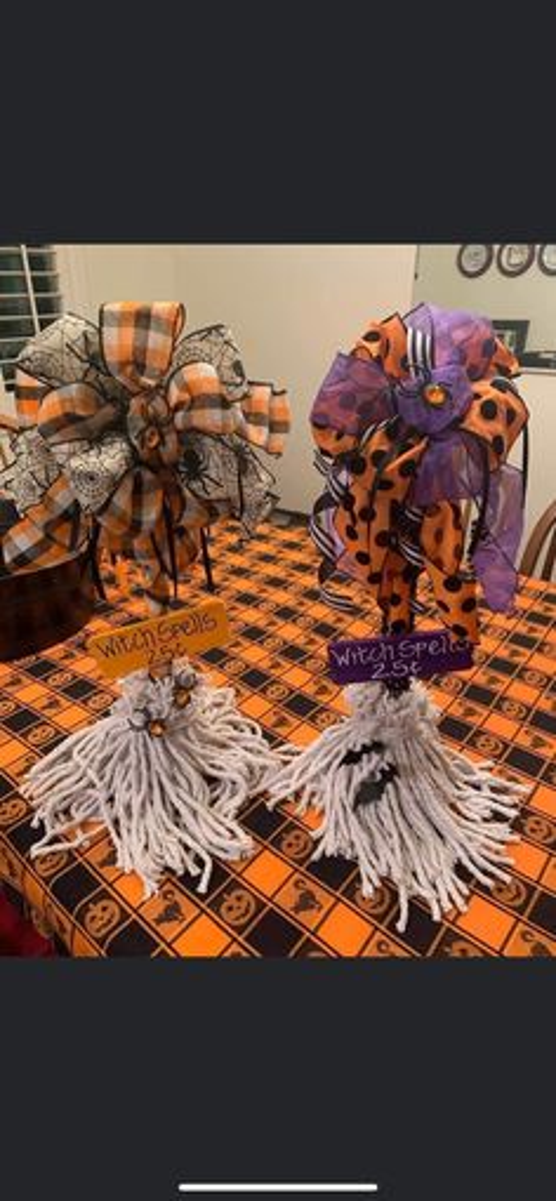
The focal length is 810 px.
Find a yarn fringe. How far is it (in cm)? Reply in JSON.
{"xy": [401, 801], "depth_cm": 87.1}
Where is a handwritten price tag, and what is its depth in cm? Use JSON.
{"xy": [399, 658], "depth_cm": 82.1}
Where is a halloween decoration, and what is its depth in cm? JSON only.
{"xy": [389, 540], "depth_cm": 74.5}
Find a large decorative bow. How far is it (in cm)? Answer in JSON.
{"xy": [420, 467], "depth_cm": 70.8}
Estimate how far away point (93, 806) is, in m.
0.921
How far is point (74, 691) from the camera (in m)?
1.123
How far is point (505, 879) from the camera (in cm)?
82.4
